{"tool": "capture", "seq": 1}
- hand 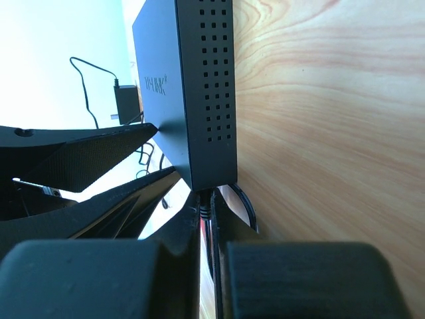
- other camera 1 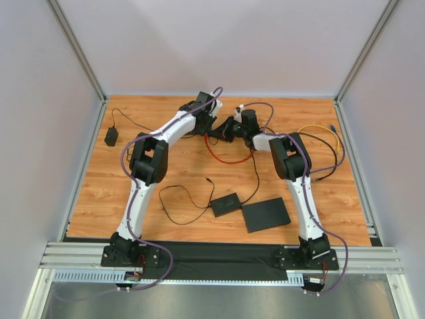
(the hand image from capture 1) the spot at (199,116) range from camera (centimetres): 11.8
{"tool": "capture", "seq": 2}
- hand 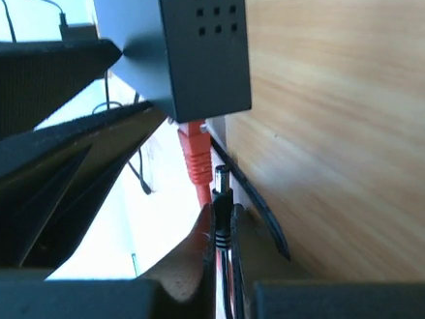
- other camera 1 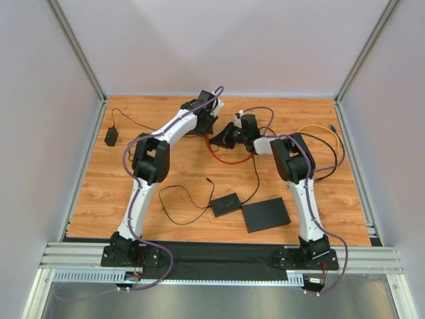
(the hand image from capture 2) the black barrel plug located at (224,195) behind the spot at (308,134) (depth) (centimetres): 4.8
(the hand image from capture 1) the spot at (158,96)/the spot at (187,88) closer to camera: spot at (187,88)
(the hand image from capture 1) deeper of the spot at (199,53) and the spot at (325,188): spot at (199,53)
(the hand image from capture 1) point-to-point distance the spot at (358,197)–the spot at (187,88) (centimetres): 7.8
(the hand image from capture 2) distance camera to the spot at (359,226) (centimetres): 8.1
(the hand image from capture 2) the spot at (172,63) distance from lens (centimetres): 10.6
